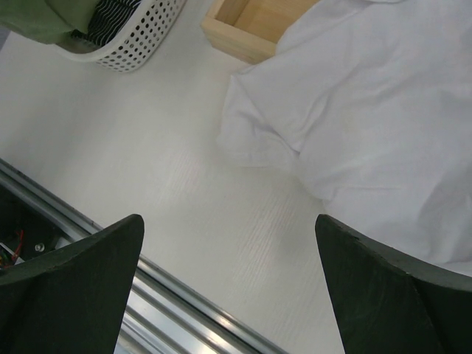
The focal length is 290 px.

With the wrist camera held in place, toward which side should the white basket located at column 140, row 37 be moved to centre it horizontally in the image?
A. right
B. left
A
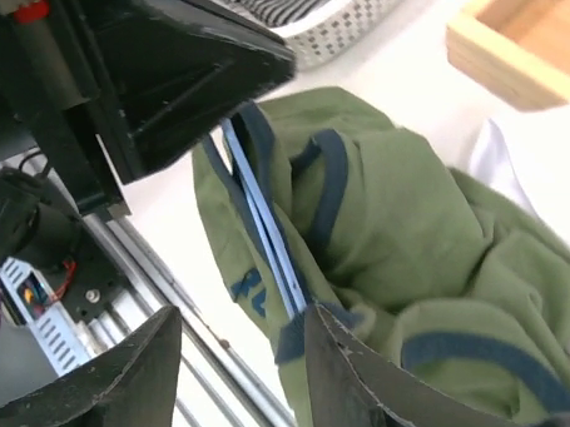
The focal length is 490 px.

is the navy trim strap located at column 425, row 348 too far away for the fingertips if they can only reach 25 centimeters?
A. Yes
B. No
B
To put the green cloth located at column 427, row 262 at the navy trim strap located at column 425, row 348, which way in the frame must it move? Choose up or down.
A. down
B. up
A
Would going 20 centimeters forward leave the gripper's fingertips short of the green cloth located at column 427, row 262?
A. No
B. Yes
A
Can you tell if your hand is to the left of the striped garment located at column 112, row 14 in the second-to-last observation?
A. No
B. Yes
A
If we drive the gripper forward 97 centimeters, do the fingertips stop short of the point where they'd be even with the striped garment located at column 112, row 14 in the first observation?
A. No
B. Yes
A
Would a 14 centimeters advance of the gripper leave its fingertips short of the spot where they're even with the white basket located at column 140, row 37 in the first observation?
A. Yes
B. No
A
